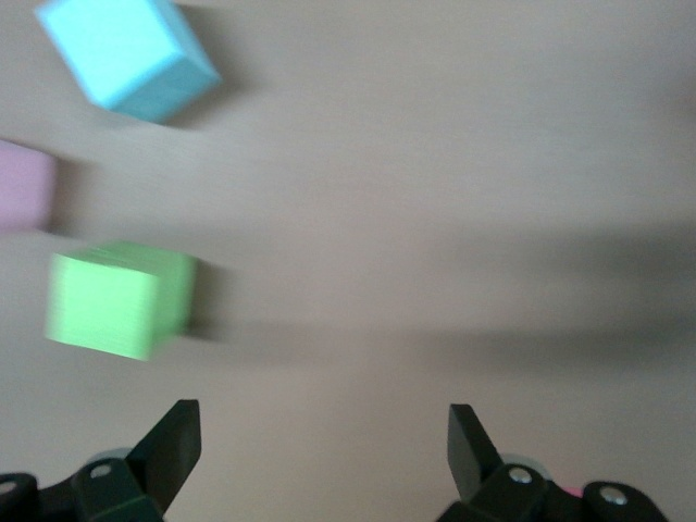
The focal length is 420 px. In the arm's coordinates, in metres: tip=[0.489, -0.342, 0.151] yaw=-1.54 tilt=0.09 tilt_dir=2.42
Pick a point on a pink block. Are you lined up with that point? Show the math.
Pink block: pixel (25, 184)
Where the gripper would land: (351, 315)
Offset right in the image ≈ -0.225 m
Offset up in the image ≈ 0.102 m
Image right, in the arm's axes = (cos(yaw), sin(yaw)) = (cos(-1.54), sin(-1.54)) = (0.031, -1.000)
Image up, in the arm's axes = (-sin(yaw), cos(yaw)) = (1.000, 0.031)
Move = offset right * image right + offset up * image up = -0.225 * (0.031, -1.000) + 0.102 * (1.000, 0.031) = (0.095, 0.228) m
New position = tip + move = (0.489, -0.342) + (0.095, 0.228) = (0.584, -0.114) m
Length of the move = sqrt(0.095^2 + 0.228^2) = 0.247 m
Lined up (within 0.02 m)? 0.247 >= 0.02, so no
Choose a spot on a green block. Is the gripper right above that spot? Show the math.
Green block: pixel (119, 300)
Where the gripper would land: (351, 315)
Offset right in the image ≈ -0.143 m
Offset up in the image ≈ 0.026 m
Image right, in the arm's axes = (cos(yaw), sin(yaw)) = (cos(-1.54), sin(-1.54)) = (0.031, -1.000)
Image up, in the arm's axes = (-sin(yaw), cos(yaw)) = (1.000, 0.031)
Move = offset right * image right + offset up * image up = -0.143 * (0.031, -1.000) + 0.026 * (1.000, 0.031) = (0.022, 0.144) m
New position = tip + move = (0.489, -0.342) + (0.022, 0.144) = (0.511, -0.198) m
Length of the move = sqrt(0.022^2 + 0.144^2) = 0.146 m
Lined up (within 0.02 m)? 0.146 >= 0.02, so no
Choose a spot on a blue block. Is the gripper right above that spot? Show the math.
Blue block: pixel (125, 56)
Where the gripper would land: (351, 315)
Offset right in the image ≈ -0.120 m
Offset up in the image ≈ 0.170 m
Image right, in the arm's axes = (cos(yaw), sin(yaw)) = (cos(-1.54), sin(-1.54)) = (0.031, -1.000)
Image up, in the arm's axes = (-sin(yaw), cos(yaw)) = (1.000, 0.031)
Move = offset right * image right + offset up * image up = -0.120 * (0.031, -1.000) + 0.170 * (1.000, 0.031) = (0.166, 0.125) m
New position = tip + move = (0.489, -0.342) + (0.166, 0.125) = (0.655, -0.217) m
Length of the move = sqrt(0.166^2 + 0.125^2) = 0.208 m
Lined up (within 0.02 m)? 0.208 >= 0.02, so no
